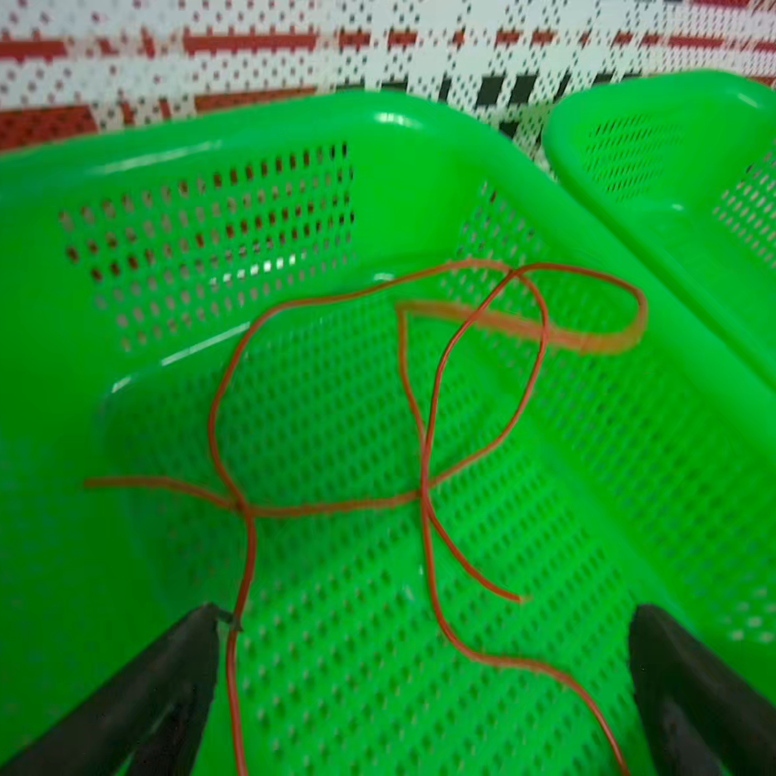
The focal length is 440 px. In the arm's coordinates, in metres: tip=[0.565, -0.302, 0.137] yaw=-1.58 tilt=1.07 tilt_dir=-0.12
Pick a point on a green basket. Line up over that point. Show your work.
Green basket: pixel (21, 321)
Spot straight below the gripper: (367, 666)
Offset right in the picture ≈ -0.144 m
Offset up in the picture ≈ 0.102 m
Picture right, in the arm's axes = (cos(yaw), sin(yaw)) = (cos(-1.58), sin(-1.58)) = (-0.009, -1.000)
Picture up, in the arm's axes = (-sin(yaw), cos(yaw)) = (1.000, -0.009)
Move = offset right · picture right + offset up · picture up = -0.144 · (-0.009, -1.000) + 0.102 · (1.000, -0.009) = (0.103, 0.143) m
Target = tip + move = (0.565, -0.302) + (0.103, 0.143) = (0.668, -0.159) m
Length of the move = √(0.103² + 0.143²) = 0.176 m
Lined up to begin with (within 0.02 m)? 0.176 ≥ 0.02, so no
